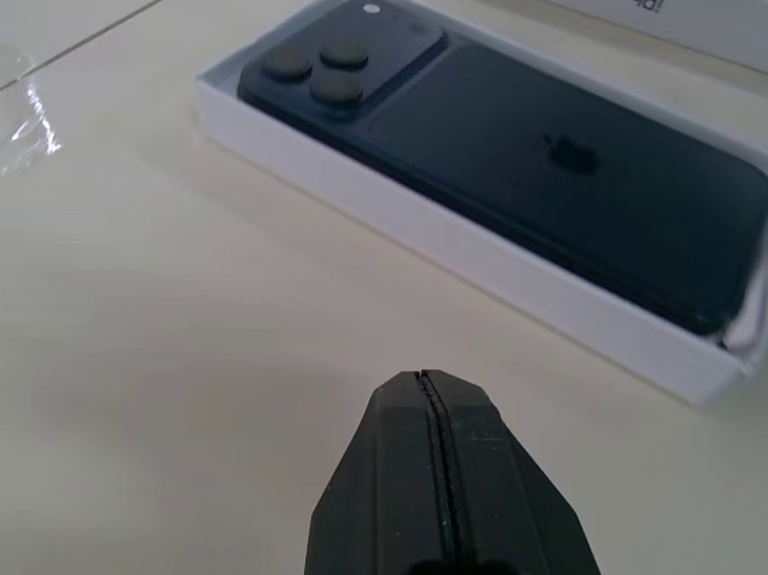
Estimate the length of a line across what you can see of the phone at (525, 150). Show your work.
True size ~ 16.2 cm
Edge pixels: (293, 34), (754, 264)
Apparent size = sqrt((754 - 293)**2 + (264 - 34)**2) = 515 px
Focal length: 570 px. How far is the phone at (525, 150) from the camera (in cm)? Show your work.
Distance from the camera = focal length * true size / apparent size = 570 * 16.2 / 515 = 17.9 cm
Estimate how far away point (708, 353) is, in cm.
14.0
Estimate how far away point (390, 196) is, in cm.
16.6
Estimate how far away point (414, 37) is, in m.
0.199
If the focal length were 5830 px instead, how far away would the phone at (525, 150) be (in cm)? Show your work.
Distance from the camera = focal length * true size / apparent size = 5830 * 16.2 / 515 = 183.4 cm
